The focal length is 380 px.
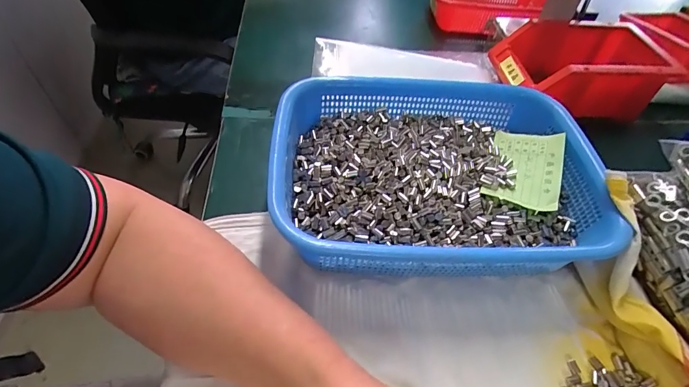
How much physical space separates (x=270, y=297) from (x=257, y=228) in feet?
0.351

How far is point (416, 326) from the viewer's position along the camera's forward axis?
300 millimetres

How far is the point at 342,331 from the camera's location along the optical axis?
0.298 metres

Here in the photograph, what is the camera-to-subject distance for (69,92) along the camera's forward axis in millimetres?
986

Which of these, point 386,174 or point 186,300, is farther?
point 386,174

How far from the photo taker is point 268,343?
229 millimetres

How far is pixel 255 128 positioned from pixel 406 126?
173 millimetres

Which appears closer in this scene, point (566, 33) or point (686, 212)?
point (686, 212)

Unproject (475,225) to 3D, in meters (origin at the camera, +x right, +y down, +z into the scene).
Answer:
(0.112, 0.028, 0.326)

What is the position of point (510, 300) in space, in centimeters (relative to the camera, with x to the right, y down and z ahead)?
(14.1, 9.1, 32.3)

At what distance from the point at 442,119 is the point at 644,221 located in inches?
7.87

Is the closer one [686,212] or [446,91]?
[686,212]

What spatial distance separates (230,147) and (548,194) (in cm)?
31.7

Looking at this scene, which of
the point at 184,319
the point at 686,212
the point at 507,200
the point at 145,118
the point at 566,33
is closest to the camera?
the point at 184,319

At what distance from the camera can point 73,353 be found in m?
0.563

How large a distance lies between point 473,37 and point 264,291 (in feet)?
1.779

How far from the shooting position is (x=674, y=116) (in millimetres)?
495

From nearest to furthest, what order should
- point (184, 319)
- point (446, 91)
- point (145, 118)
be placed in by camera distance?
point (184, 319), point (446, 91), point (145, 118)

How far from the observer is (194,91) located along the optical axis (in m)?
0.931

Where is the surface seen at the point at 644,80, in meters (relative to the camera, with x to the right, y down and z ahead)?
(0.339, -0.128, 0.430)

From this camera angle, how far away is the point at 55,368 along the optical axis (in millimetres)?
551

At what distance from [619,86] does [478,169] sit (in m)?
0.222

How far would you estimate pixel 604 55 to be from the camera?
20.76 inches
